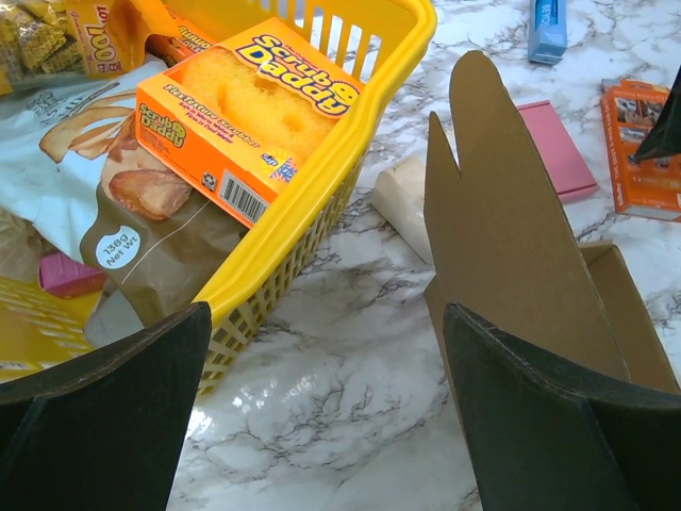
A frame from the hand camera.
With respect to the gripper tips, the lateral displacement of the pink box near (65,277) is 0.246 m left.
For the fingers to line up with the Scrub Daddy pack near (239,114), the hand should shift 0.055 m left.
The sideways correction needed to align the end effector with the paper box near (512,263) is 0.079 m right.
Along the tool axis, the Scrub Daddy pack near (239,114) sits beyond the tool tip by 0.144 m.
The axial distance from the jaws to the paper box near (512,263) is 0.033 m.
